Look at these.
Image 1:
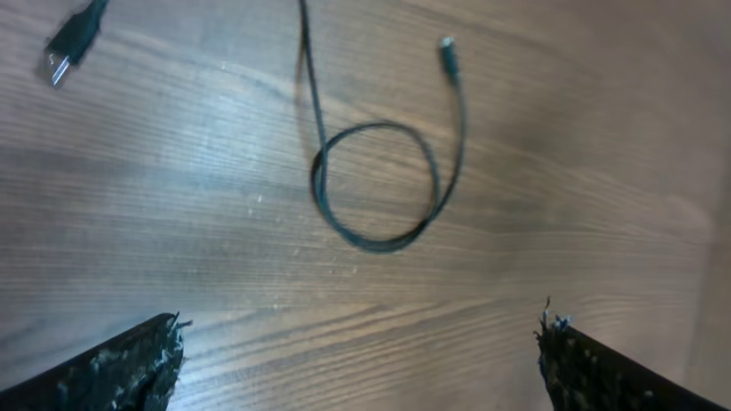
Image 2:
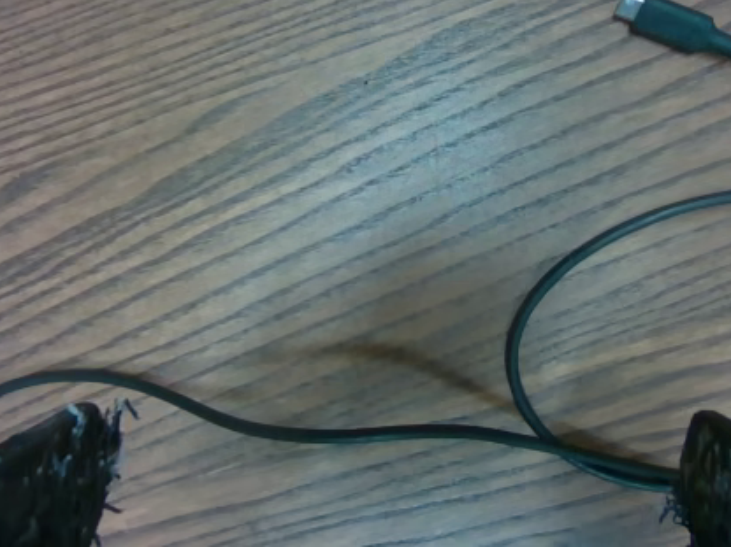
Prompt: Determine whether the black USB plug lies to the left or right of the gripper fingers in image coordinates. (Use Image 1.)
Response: left

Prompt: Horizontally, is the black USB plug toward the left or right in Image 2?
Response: right

